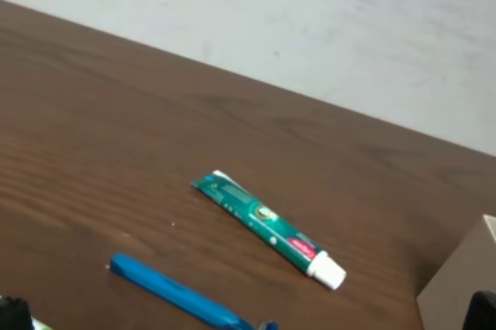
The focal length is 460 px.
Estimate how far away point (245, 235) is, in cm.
36.0
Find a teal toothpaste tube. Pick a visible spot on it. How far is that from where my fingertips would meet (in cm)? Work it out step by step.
Where the fingertips would meet: at (233, 318), depth ≈ 9.5 cm
Teal toothpaste tube: at (285, 239), depth ≈ 34.2 cm
Forward = object depth - fingertip depth = 34.2 - 9.5 = 24.7 cm
Right of the fingertips ≈ 3.6 cm
Down from the fingertips ≈ 2.8 cm
Straight-line distance = √(forward² + right² + down²) = √(24.7² + 3.6² + 2.8²) = 25.1 cm
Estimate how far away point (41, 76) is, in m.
0.464
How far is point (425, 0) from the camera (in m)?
0.539
